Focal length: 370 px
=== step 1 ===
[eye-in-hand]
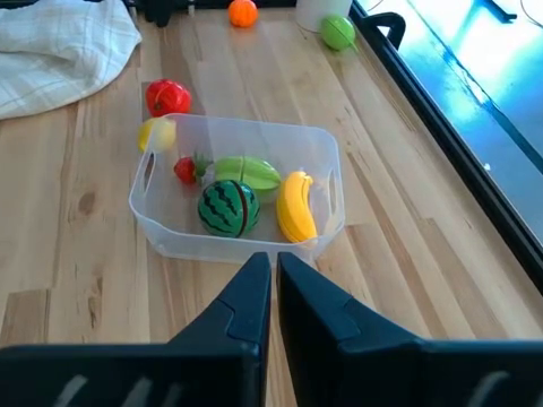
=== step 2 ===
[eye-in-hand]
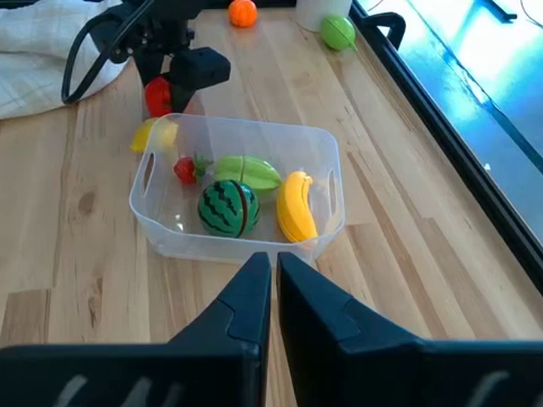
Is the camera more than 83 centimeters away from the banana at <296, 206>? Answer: No
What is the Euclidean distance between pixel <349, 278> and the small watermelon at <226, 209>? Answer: 14.8 centimeters
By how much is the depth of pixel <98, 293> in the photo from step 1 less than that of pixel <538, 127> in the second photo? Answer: 209.1 centimeters
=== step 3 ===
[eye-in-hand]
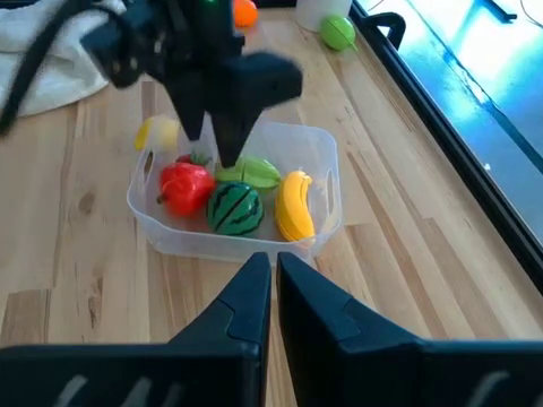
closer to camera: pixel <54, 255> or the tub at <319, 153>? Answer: Pixel <54, 255>
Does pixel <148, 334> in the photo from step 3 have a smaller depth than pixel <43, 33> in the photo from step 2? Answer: Yes
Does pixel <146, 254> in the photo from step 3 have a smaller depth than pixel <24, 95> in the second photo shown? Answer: Yes
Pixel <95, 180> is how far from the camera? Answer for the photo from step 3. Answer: 43.0 centimeters
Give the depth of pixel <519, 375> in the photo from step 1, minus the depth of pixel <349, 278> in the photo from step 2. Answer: -35.8 centimeters
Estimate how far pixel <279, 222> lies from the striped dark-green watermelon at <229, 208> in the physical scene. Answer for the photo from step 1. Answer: 6.0 centimeters
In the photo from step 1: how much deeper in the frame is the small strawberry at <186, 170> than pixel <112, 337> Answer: 10.6 centimeters
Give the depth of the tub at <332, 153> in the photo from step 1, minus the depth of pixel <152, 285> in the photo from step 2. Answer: 5.7 centimeters
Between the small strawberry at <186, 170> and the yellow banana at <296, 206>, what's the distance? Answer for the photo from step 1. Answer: 13.7 centimeters
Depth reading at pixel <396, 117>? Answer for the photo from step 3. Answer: 58.2 centimeters
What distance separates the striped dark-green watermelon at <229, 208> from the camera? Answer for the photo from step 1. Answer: 38.0 centimeters
